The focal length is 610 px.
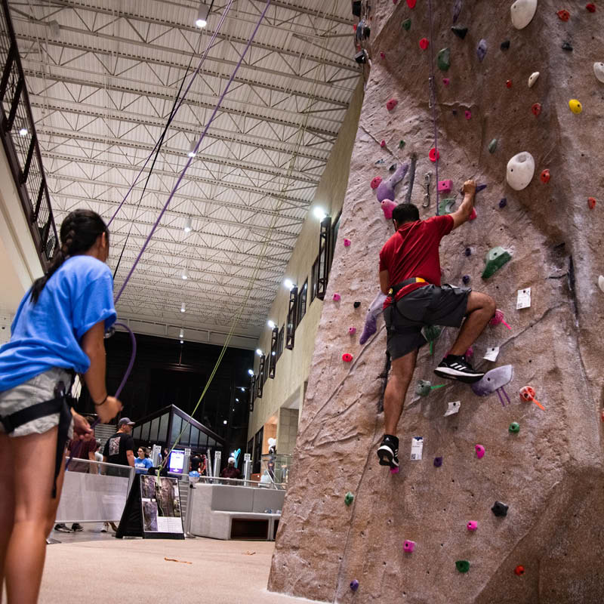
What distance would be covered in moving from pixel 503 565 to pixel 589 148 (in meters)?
2.01

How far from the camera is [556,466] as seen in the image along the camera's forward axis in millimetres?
2508

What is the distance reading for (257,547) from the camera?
6.98 metres

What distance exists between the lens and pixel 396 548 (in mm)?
2906

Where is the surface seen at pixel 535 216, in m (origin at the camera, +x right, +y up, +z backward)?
(1.17, 0.43, -3.05)

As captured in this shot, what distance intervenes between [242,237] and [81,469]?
1255 centimetres

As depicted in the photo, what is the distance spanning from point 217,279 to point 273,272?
209 centimetres

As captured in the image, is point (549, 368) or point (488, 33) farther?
point (488, 33)

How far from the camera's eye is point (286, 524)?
3320 mm

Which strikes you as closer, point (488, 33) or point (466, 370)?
point (466, 370)

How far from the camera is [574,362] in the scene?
8.81 ft

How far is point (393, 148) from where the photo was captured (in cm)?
402

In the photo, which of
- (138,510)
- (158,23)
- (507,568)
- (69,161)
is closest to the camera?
(507,568)

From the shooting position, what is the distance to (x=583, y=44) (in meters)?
3.20

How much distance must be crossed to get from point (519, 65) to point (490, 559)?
8.17 feet

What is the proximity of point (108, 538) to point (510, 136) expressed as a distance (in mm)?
5337

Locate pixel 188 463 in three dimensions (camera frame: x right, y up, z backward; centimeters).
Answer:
(-186, -266, -1002)

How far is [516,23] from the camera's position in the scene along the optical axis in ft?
10.8

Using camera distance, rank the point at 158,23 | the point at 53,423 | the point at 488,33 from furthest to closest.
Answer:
the point at 158,23, the point at 488,33, the point at 53,423

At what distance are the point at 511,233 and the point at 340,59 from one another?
357 inches

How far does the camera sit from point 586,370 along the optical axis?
2.67m

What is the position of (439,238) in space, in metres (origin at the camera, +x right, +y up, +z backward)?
(0.71, 0.33, -3.17)

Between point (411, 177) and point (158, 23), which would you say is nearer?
point (411, 177)
